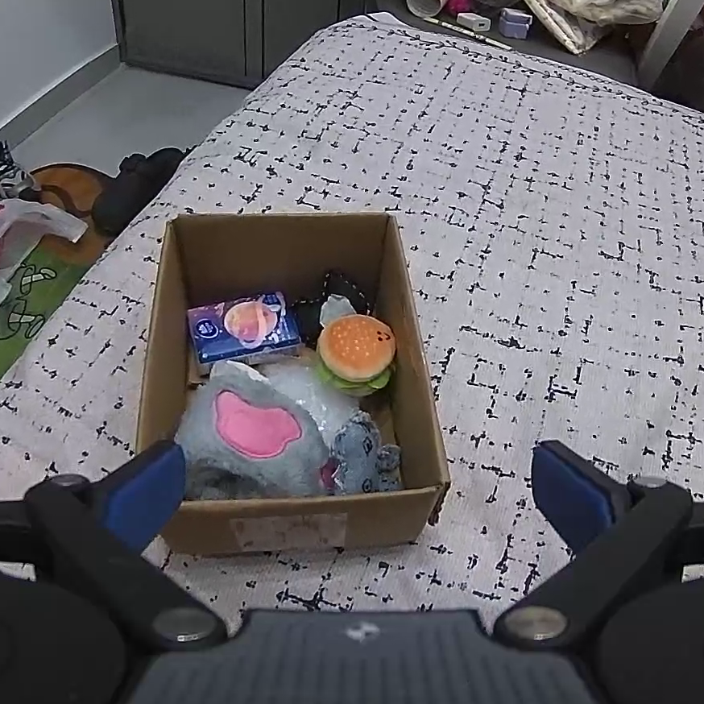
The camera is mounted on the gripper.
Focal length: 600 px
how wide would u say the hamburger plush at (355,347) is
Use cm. Something like 4.8cm.
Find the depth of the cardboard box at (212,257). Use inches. Depth: 16.3in.
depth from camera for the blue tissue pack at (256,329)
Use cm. Looks like 41.2cm.
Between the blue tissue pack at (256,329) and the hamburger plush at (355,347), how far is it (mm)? About 78mm.
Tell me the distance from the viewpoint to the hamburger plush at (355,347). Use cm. Roughly 37.7cm from the viewpoint.
